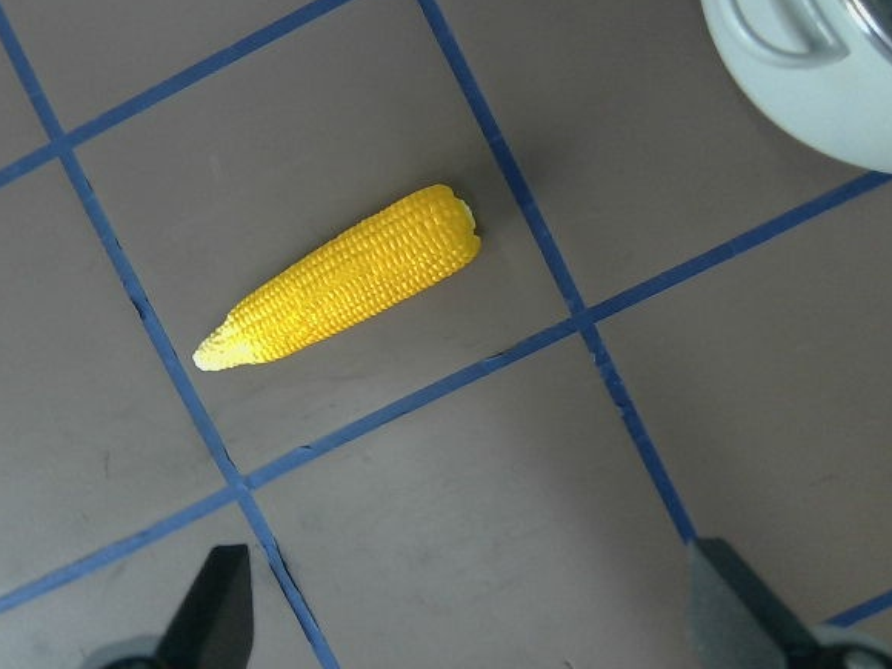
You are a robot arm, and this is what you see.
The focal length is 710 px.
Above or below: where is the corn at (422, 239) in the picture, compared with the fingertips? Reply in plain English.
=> The corn at (422, 239) appears above the fingertips in the picture.
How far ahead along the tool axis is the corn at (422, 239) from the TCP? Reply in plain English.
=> Depth-wise, along the approach, the corn lies in front of the fingers by 24 cm.
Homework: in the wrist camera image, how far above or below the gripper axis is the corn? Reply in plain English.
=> To line the gripper up with the corn in its own frame, it must move 7 cm up.
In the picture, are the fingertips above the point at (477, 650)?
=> Yes.
